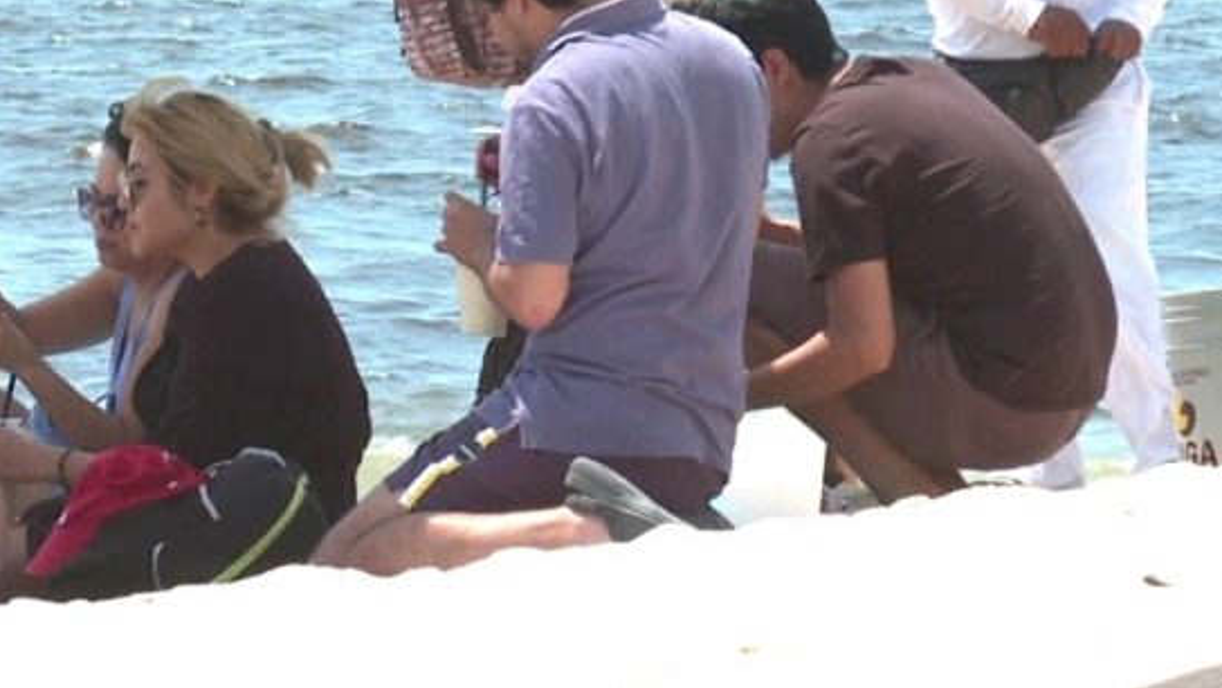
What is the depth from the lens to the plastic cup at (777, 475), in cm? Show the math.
Opposite edges: (769, 409), (769, 520)
Actual size across the line of sight ≈ 19.6 cm
Size in pixels = 520 - 409 = 111 px
Focal length ≈ 5980 px
Depth = focal length × actual size / size in pixels = 5980 × 19.6 / 111 = 1055.9 cm
